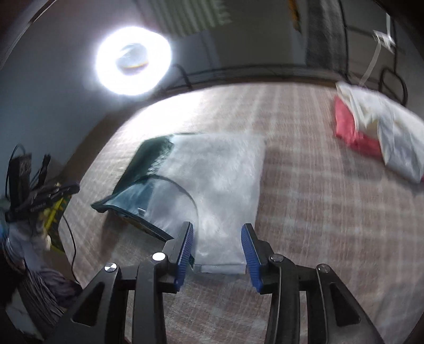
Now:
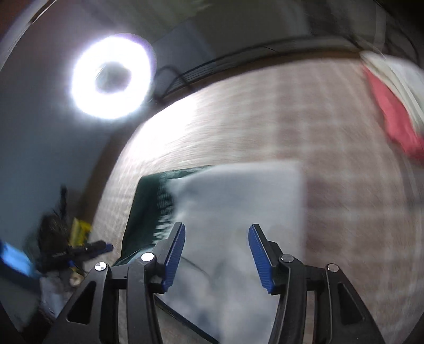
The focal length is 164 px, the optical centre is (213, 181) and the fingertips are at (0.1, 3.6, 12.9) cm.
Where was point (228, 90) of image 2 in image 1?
[225, 93]
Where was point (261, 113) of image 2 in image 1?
[246, 111]
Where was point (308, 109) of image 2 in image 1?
[279, 113]
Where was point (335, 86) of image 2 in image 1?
[305, 102]
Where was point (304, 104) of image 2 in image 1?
[277, 109]
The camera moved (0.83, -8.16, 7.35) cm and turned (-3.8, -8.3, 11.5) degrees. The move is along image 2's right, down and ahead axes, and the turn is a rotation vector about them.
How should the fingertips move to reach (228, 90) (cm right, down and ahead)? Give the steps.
Same point in image 1: (225, 93)
Lens distortion: too large to triangulate
Estimated depth ≈ 28.3 cm
Right of the camera ≈ 2.8 cm
Down from the camera ≈ -17.9 cm
From the fingertips = (right, down, depth) - fingertips = (2.8, -17.9, 28.3) - (0.1, 3.6, 12.9) = (2.7, -21.5, 15.4) cm
If I closed now, would that point be between the fingertips? no
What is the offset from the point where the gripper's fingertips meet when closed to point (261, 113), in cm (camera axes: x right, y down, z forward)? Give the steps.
Same point in image 1: (246, 111)
Lens distortion: too large to triangulate
Estimated depth ≈ 21.6 cm
Right of the camera ≈ 6.9 cm
Down from the camera ≈ -9.9 cm
From the fingertips = (right, down, depth) - fingertips = (6.9, -9.9, 21.6) - (0.1, 3.6, 12.9) = (6.8, -13.5, 8.7) cm
If I closed now, would that point be between the fingertips? no
